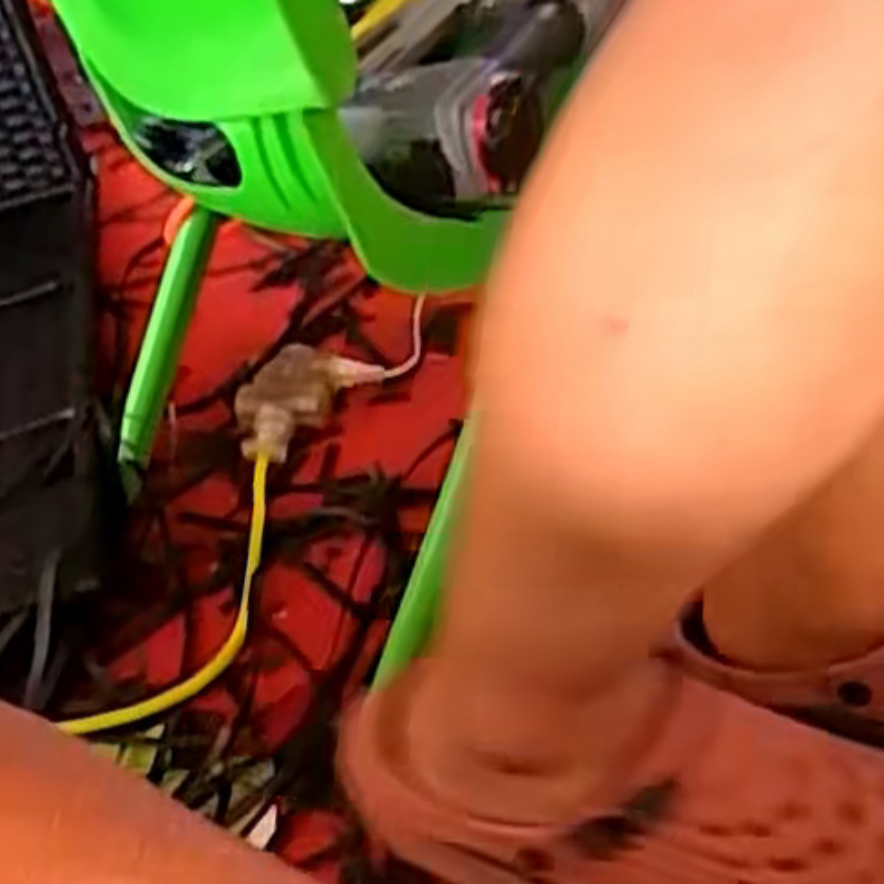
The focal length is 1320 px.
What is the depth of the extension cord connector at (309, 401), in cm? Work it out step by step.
Edge pixels: (245, 457), (362, 362)
Real span ≈ 11.3 cm
Apparent span = √((362 − 245)² + (457 − 362)²) = 151 px
Distance from the camera = focal length × real span ÷ apparent span = 1320 × 11.3 ÷ 151 = 98.8 cm
